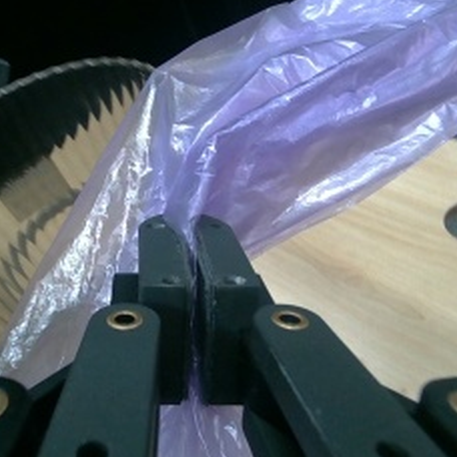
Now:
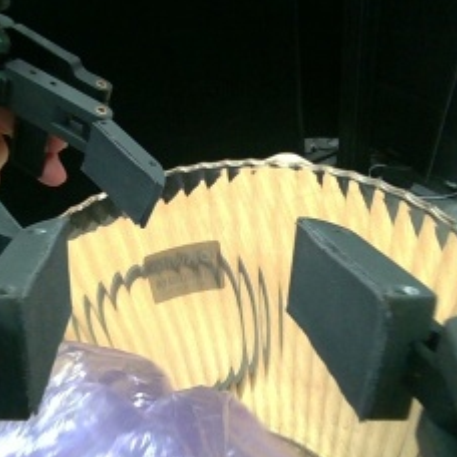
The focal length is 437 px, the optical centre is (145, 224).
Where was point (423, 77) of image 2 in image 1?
out of view
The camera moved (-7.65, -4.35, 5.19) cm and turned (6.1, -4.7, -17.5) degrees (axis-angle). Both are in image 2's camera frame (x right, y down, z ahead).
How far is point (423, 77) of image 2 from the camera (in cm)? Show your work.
In image 1: out of view, so can't triangulate
Estimated depth: about 128.3 cm
